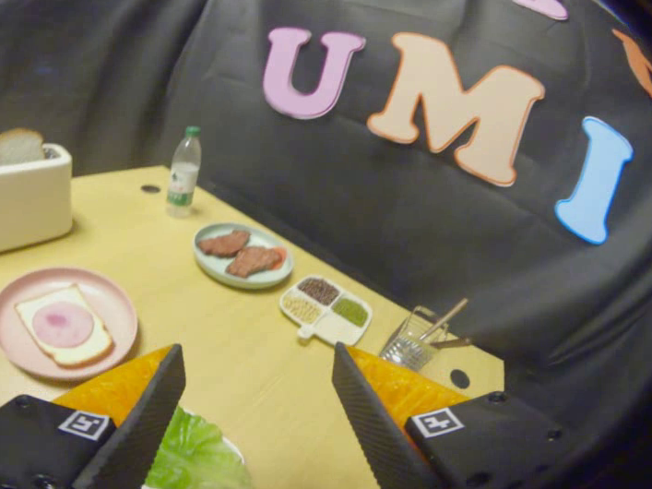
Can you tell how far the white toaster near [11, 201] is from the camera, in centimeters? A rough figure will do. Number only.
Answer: 27
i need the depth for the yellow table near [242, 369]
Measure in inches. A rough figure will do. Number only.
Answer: 15
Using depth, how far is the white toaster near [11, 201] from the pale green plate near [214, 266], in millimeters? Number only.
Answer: 409
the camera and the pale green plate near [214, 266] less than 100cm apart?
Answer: yes
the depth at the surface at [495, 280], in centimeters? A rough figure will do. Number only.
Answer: 61
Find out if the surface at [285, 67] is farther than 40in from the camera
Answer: no
